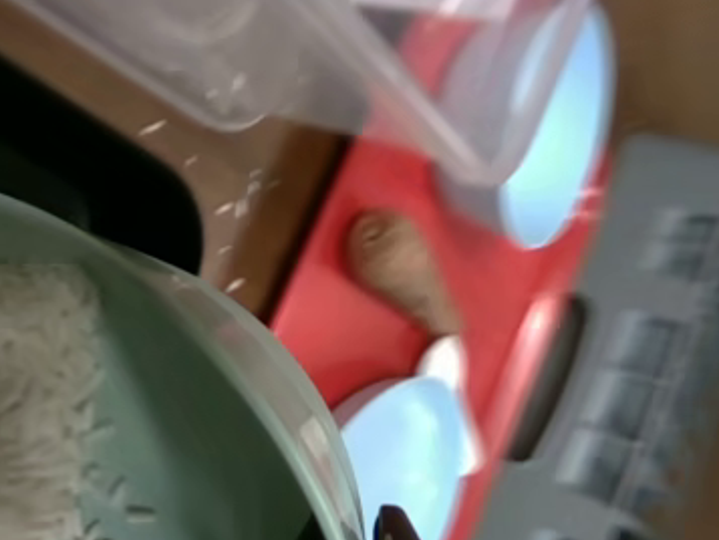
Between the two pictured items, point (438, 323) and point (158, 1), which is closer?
point (158, 1)

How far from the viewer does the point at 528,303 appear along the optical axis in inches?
19.05

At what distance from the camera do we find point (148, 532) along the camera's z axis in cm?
11.2

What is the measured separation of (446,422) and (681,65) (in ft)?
1.463

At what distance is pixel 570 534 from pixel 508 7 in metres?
0.419

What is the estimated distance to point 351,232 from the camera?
28.8 cm

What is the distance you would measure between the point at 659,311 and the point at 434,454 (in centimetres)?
23.6

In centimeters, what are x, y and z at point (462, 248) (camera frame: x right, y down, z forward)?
(5.9, -1.2, 38.0)

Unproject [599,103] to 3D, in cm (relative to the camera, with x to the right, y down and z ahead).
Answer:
(13.2, -9.1, 36.4)

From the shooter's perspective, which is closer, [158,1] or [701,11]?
[158,1]

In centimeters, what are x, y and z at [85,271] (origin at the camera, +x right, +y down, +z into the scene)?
(-4.7, 0.0, 11.2)

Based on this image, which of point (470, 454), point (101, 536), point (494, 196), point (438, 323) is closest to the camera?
point (101, 536)

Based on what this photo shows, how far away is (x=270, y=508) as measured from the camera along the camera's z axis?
10.7 centimetres

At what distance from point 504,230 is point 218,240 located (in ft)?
0.503

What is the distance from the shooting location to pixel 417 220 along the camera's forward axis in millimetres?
333

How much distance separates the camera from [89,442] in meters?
0.114

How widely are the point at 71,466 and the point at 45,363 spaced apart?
0.019 m

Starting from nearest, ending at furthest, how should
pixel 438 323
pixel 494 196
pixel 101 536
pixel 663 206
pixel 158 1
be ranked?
pixel 101 536 < pixel 158 1 < pixel 494 196 < pixel 438 323 < pixel 663 206

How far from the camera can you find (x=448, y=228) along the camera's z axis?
360 mm

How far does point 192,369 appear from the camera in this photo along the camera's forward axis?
4.34 inches

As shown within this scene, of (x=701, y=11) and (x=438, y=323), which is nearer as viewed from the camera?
(x=438, y=323)

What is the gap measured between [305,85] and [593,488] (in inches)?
16.04

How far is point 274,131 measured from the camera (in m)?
0.245
